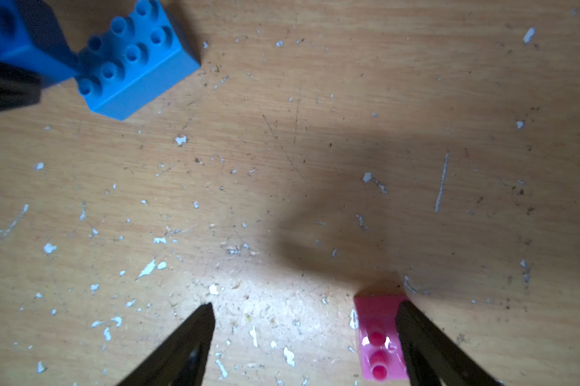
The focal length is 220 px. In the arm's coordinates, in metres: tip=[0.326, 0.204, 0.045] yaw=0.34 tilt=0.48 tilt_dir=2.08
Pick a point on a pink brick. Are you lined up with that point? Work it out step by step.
Pink brick: at (378, 337)
Spot straight below the gripper: (305, 280)
Gap right in the picture ≈ 0.038 m
Gap up in the picture ≈ -0.016 m
Picture right, in the arm's axes = (cos(yaw), sin(yaw)) = (cos(0.34), sin(0.34)) = (0.943, 0.333)
Picture up, in the arm's axes = (-sin(yaw), cos(yaw)) = (-0.333, 0.943)
Move = gap right × picture right + gap up × picture up = 0.038 × (0.943, 0.333) + (-0.016) × (-0.333, 0.943) = (0.041, -0.002) m
Target = tip + move = (0.326, 0.204) + (0.041, -0.002) = (0.367, 0.202) m
Distance to move = √(0.041² + (-0.002)²) = 0.041 m
Lined up (within 0.02 m)? 0.041 ≥ 0.02, so no
